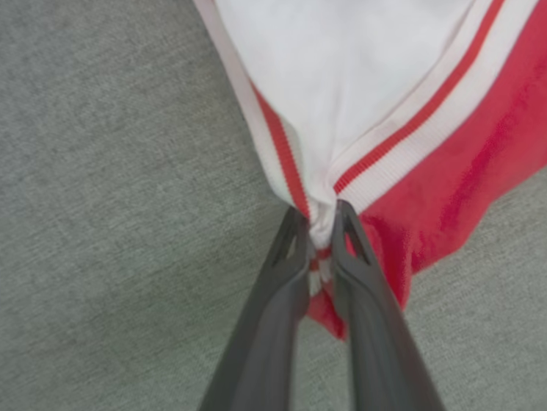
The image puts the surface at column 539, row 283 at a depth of 5.0 inches.
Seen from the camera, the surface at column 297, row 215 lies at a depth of 3.9 inches.
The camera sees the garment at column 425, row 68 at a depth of 4.0 inches.
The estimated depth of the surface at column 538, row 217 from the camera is 4.8 inches.
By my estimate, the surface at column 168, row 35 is 4.2 inches from the camera.
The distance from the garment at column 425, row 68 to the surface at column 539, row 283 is 3.7 inches.
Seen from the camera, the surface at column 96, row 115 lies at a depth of 4.3 inches.
